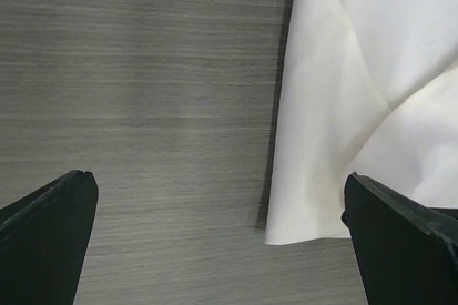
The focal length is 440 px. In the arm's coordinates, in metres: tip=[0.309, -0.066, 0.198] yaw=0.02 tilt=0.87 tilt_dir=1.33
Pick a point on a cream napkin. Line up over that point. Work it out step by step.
Cream napkin: pixel (407, 20)
Where the gripper would land: (149, 141)
Offset right in the image ≈ 0.226 m
Offset up in the image ≈ 0.101 m
Image right, in the arm's axes = (cos(yaw), sin(yaw)) = (cos(0.02), sin(0.02)) = (1.000, 0.020)
Image up, in the arm's axes = (-sin(yaw), cos(yaw)) = (-0.020, 1.000)
Move = offset right · image right + offset up · image up = 0.226 · (1.000, 0.020) + 0.101 · (-0.020, 1.000) = (0.224, 0.106) m
New position = tip + move = (0.309, -0.066) + (0.224, 0.106) = (0.533, 0.040) m
Length of the move = √(0.224² + 0.106²) = 0.248 m
Lined up before the move (within 0.02 m)? 0.248 ≥ 0.02, so no
